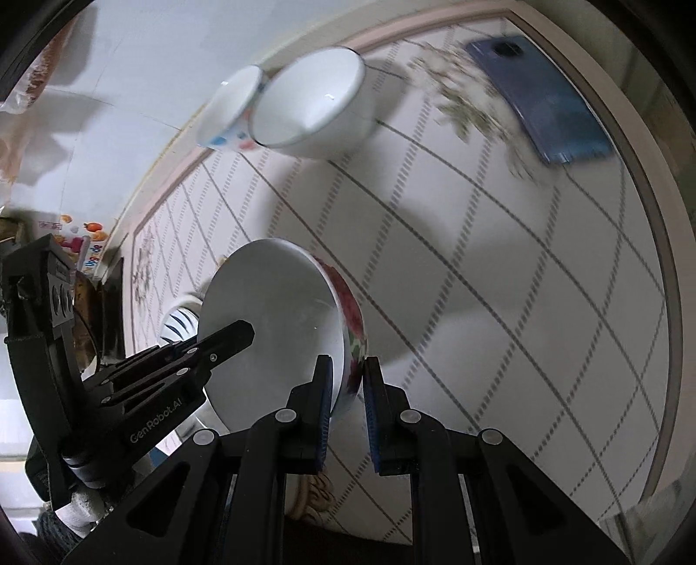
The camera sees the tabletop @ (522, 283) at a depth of 14.3 centimetres.
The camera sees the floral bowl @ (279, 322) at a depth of 17.3 centimetres.
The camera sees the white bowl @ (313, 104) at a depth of 22.7 centimetres.
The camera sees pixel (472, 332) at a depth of 15.8 centimetres.
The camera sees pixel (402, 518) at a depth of 16.8 centimetres.
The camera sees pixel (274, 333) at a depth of 17.3 centimetres.
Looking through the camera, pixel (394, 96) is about 18.8 centimetres away.
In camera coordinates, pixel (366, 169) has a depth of 19.9 centimetres.
